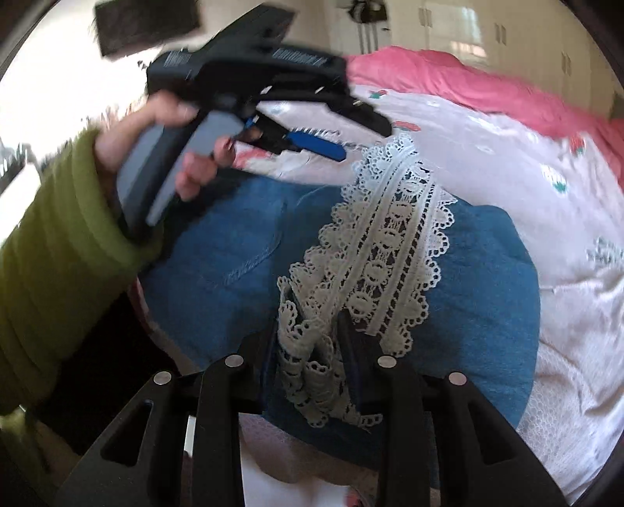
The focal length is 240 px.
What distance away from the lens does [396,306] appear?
0.357 feet

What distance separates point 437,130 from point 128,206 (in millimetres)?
460

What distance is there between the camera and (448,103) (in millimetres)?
443

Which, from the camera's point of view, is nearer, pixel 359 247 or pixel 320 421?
pixel 320 421

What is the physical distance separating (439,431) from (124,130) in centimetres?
20.5

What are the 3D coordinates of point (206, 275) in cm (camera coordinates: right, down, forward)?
(-7.6, 1.3, 16.4)

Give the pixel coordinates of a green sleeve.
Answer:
(59, 253)

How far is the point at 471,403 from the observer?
0.05 m

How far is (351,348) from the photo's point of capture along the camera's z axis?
8.1cm

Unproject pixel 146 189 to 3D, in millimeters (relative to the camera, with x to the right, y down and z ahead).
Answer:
(-99, -41, 116)

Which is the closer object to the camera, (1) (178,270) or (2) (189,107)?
(2) (189,107)

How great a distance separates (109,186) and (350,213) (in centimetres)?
15.6

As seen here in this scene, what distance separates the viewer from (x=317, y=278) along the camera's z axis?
126 mm

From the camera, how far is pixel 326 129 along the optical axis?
36.0 cm

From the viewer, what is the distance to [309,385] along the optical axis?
3.82 inches

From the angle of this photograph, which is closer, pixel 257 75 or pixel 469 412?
pixel 469 412

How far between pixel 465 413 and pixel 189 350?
0.507ft

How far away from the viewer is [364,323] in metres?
0.11

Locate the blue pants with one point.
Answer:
(487, 280)
